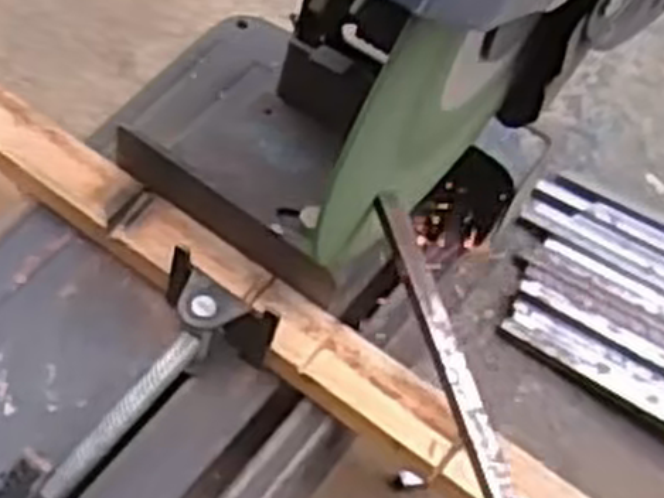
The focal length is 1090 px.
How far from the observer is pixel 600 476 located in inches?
30.32

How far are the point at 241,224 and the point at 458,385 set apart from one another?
251mm

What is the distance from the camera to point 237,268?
0.68m

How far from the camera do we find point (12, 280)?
67.1cm

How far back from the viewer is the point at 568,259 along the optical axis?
83.9 cm

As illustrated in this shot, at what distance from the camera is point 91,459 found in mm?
585

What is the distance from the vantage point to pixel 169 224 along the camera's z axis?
0.69 meters

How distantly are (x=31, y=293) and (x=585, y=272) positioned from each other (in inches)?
15.53

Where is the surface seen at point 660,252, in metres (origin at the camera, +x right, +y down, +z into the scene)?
(0.222, 0.003, 0.852)

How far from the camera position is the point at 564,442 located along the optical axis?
0.77 m

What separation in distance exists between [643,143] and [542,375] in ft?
0.77

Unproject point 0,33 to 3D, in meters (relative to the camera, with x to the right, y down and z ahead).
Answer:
(-0.272, -0.180, 0.867)

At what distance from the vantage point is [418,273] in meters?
0.49

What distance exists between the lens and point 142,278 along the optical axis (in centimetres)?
68.5

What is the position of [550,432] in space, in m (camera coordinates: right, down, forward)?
(0.135, 0.120, 0.768)
